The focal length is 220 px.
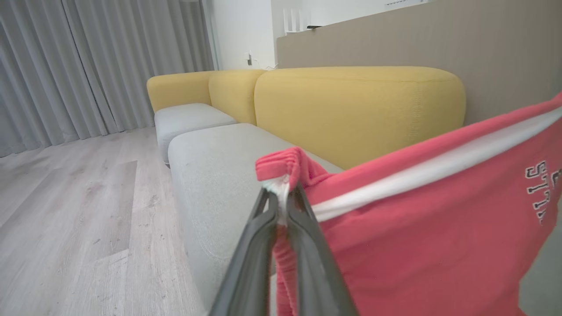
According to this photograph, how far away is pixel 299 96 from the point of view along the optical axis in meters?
1.007

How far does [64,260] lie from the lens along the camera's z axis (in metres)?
0.895

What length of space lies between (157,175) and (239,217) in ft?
4.304

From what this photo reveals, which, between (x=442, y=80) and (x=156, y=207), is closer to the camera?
(x=442, y=80)

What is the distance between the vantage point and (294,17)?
1578 mm

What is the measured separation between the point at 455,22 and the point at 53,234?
197.4cm

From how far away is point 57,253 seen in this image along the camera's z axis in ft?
3.059

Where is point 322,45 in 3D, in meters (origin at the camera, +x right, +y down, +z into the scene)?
(0.236, -0.698, 1.214)

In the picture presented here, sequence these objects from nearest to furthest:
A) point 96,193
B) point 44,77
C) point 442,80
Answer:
1. point 442,80
2. point 96,193
3. point 44,77

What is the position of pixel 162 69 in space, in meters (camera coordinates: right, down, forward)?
(-1.580, -1.321, 2.820)

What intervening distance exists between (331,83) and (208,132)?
74.7 centimetres

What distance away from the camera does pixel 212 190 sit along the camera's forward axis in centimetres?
68.0

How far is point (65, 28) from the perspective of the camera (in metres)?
2.210

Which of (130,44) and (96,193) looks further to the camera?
(130,44)

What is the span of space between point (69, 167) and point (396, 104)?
8.316ft

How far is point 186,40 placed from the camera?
2846mm

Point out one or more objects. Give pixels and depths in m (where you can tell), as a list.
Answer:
- wooden floor [66, 219]: 1.158 m
- white band [430, 168]
- yellow backrest [351, 109]: 0.751 m
- red garment [439, 228]

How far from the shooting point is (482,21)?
0.614 metres
